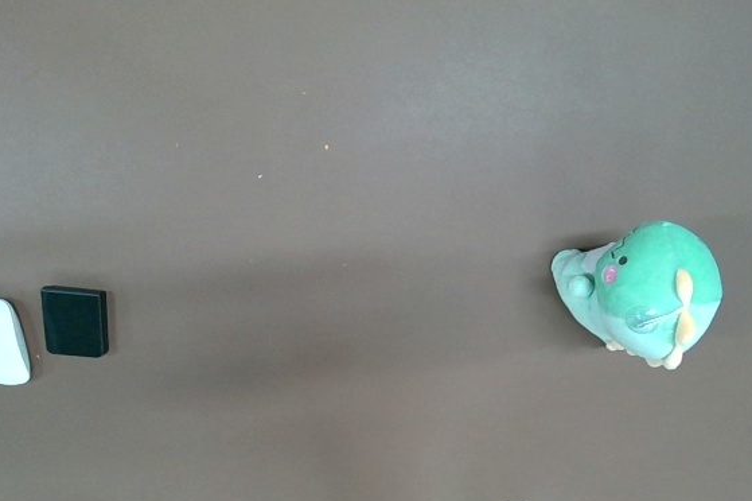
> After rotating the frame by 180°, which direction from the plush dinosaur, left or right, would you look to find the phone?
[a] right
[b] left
a
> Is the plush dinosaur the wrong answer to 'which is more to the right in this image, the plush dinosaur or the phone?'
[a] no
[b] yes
a
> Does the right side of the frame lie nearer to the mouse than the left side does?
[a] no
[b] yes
a
